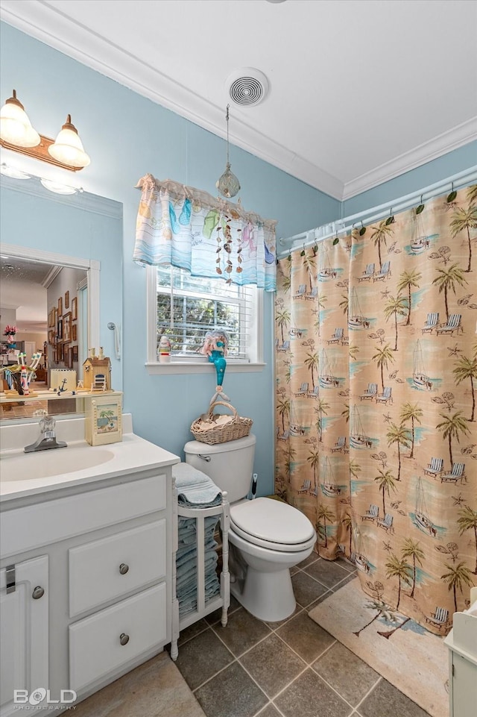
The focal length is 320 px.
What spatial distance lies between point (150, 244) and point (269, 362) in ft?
3.64

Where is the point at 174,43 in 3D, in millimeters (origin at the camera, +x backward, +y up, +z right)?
(-1467, 1425, -289)

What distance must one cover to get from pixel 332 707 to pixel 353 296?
66.9 inches

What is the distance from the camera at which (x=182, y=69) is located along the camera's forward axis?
5.21ft

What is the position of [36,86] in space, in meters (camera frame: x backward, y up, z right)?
(-1.38, 1.15, -0.86)

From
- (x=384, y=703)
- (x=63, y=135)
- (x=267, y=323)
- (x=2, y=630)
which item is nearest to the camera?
(x=2, y=630)

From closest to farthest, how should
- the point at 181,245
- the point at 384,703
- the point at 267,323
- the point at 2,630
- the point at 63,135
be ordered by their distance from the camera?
the point at 2,630 < the point at 384,703 < the point at 63,135 < the point at 181,245 < the point at 267,323

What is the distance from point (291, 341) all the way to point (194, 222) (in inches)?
36.9

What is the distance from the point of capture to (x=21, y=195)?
1.32m

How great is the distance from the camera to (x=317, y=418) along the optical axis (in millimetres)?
2033

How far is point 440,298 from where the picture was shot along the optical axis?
4.71 ft

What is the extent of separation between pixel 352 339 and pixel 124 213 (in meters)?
1.35

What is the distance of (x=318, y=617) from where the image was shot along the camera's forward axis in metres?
1.50

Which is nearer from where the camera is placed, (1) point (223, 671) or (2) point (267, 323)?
(1) point (223, 671)

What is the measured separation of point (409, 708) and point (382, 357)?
4.40 feet

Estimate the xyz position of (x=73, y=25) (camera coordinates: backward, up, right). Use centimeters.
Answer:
(-137, 141, -70)

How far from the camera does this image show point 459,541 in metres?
1.42

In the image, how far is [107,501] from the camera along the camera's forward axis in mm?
1078

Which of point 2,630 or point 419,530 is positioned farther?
point 419,530

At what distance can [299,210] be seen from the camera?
7.94 ft

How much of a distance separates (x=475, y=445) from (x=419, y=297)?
690 millimetres

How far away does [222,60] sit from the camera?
1.54 meters

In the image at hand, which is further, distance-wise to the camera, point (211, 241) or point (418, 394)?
point (211, 241)
